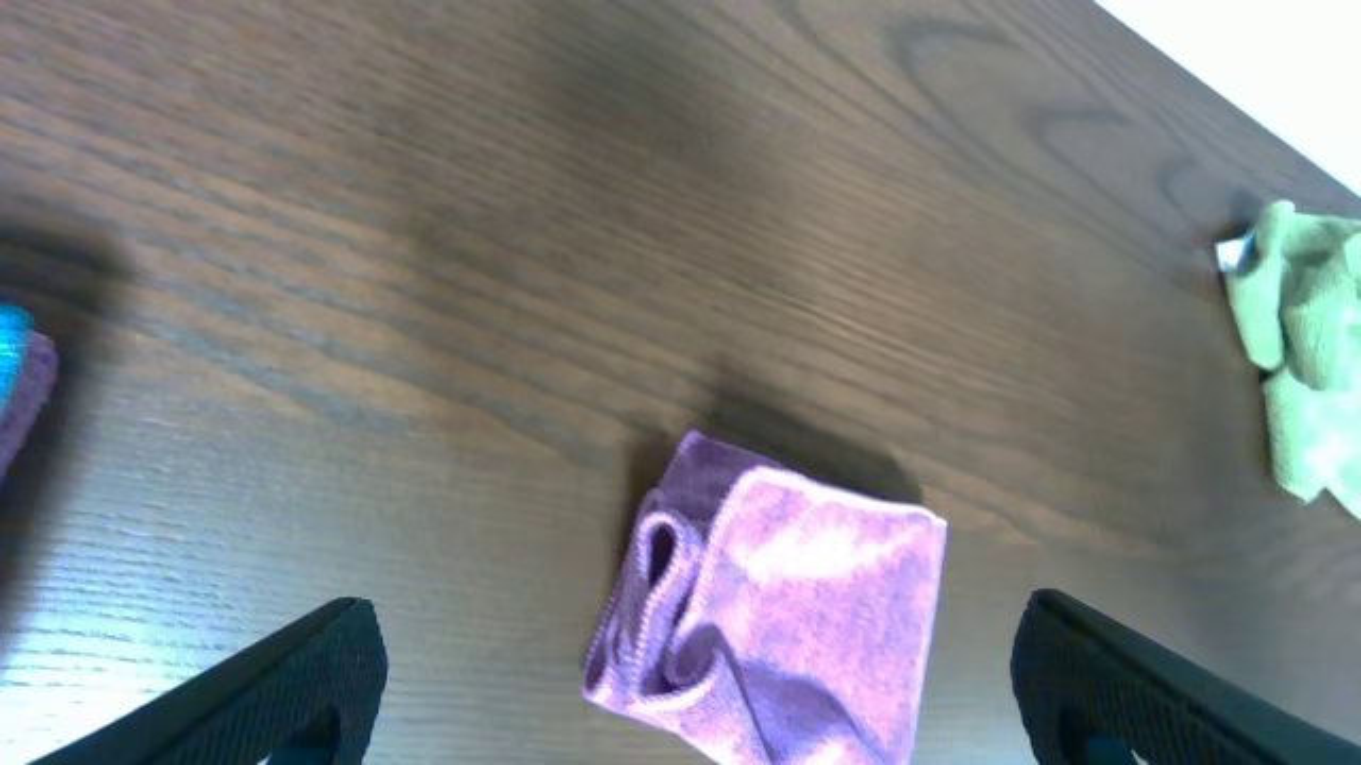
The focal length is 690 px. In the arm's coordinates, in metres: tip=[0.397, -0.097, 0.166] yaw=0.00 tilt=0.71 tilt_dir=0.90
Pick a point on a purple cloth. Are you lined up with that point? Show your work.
Purple cloth: pixel (35, 379)
Going straight down, the gripper lands at: (450, 509)
Error right in the image ≈ -0.111 m
Error up in the image ≈ 0.039 m
Image right, in the arm's axes = (cos(yaw), sin(yaw)) = (cos(0.00), sin(0.00)) = (1.000, 0.000)
Image up, in the arm's axes = (-sin(yaw), cos(yaw)) = (0.000, 1.000)
Move = error right · image right + error up · image up = -0.111 · (1.000, 0.000) + 0.039 · (0.000, 1.000) = (-0.111, 0.039) m
Target = tip + move = (0.397, -0.097) + (-0.111, 0.039) = (0.286, -0.058) m
Length of the move = √((-0.111)² + 0.039²) = 0.118 m
Lined up (within 0.02 m)? 0.118 ≥ 0.02, so no
